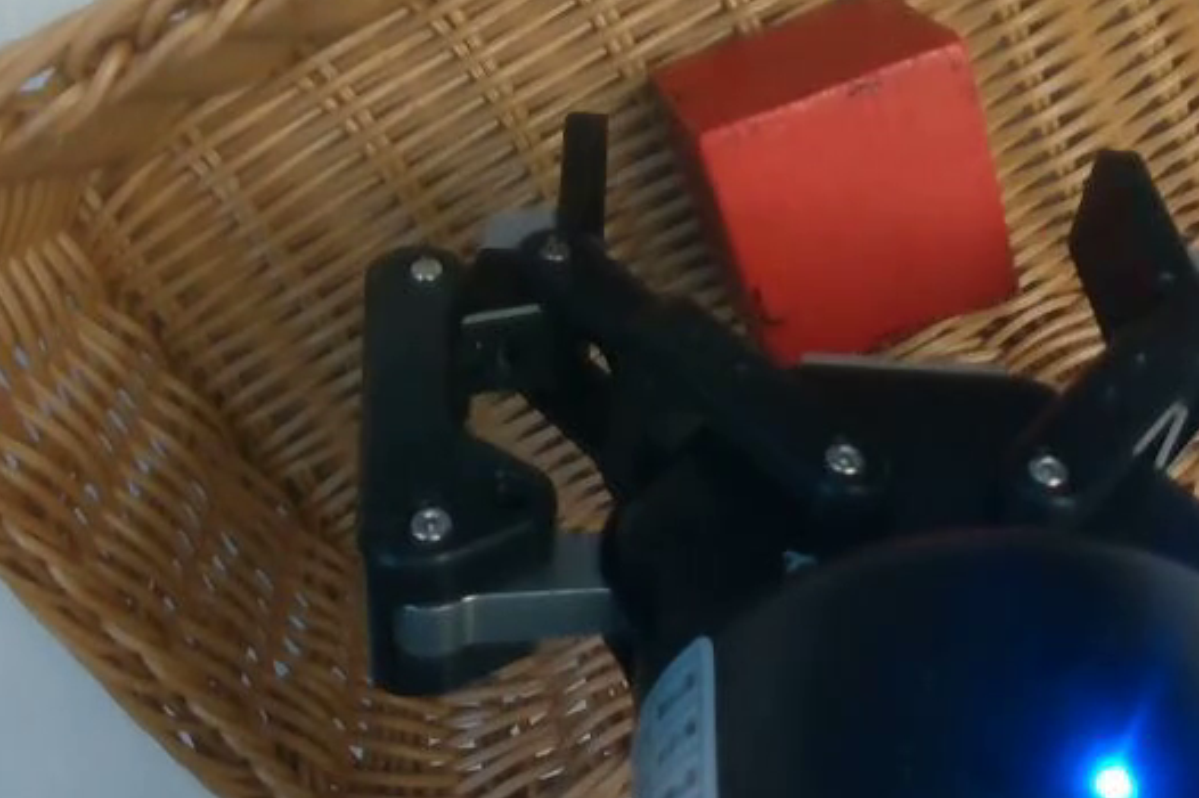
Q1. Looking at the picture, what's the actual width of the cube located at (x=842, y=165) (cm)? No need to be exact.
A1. Approx. 5 cm.

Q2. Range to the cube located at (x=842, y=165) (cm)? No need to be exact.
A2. Approx. 24 cm.

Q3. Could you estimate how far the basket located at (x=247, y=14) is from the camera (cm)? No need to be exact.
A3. Approx. 22 cm.

